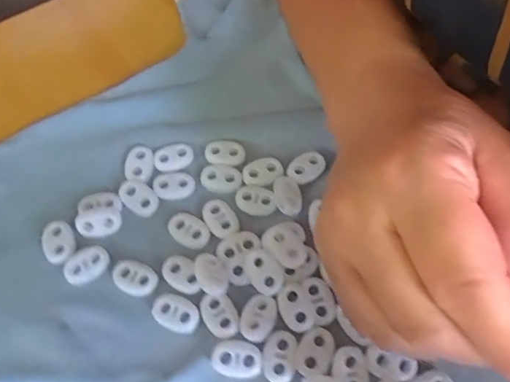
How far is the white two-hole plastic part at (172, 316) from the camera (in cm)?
21.5
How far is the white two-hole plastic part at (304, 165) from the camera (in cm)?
24.9
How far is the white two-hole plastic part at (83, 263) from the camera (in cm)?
22.8
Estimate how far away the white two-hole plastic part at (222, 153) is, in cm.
25.5
